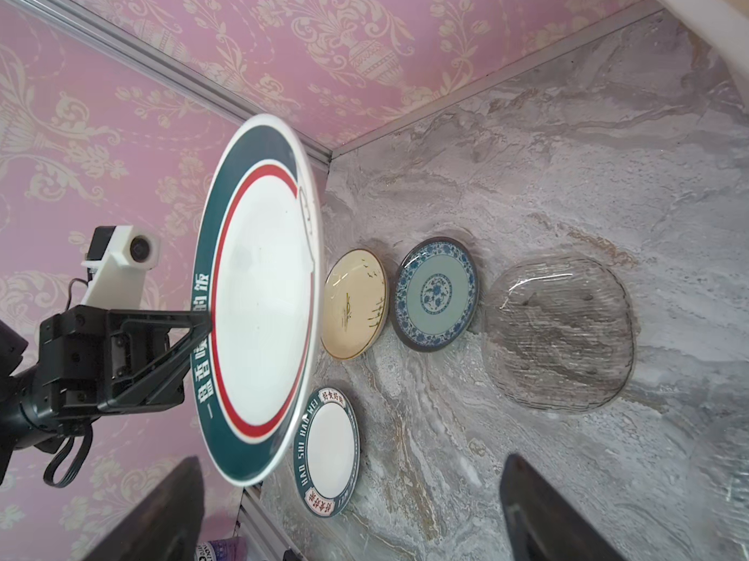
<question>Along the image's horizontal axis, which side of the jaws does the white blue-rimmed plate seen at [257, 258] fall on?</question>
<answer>left</answer>
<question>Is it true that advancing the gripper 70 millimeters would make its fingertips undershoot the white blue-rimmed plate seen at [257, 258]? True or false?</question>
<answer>True</answer>
